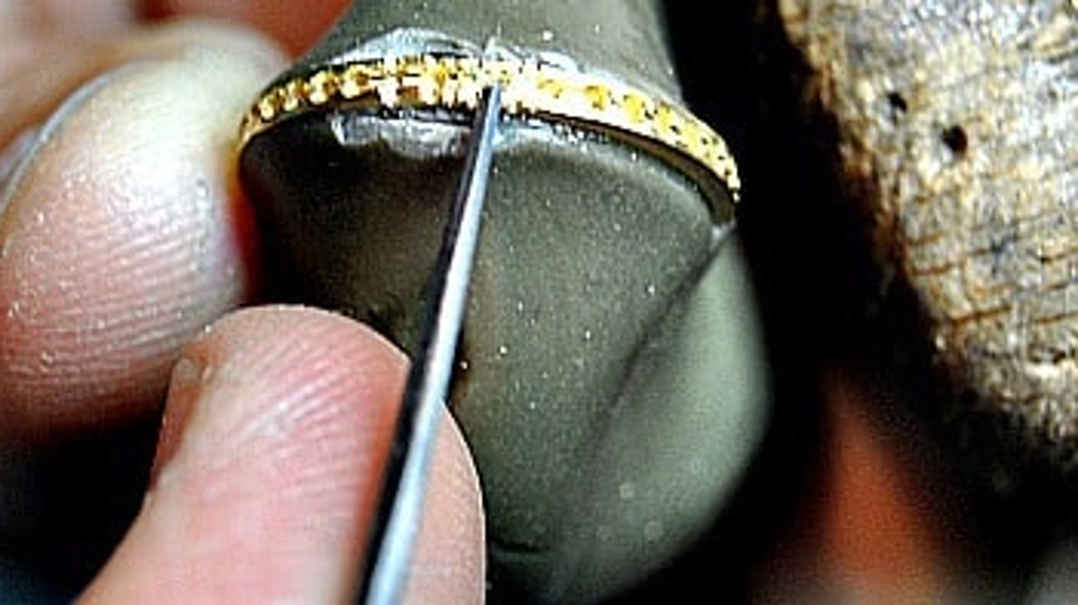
What's the end-to-end length of the gold ring?
Roughly 19 millimetres.
Quick check: how far is the dark conical ring holder located at (560, 231) from the gold ring located at (523, 96)?
Roughly 6 millimetres.
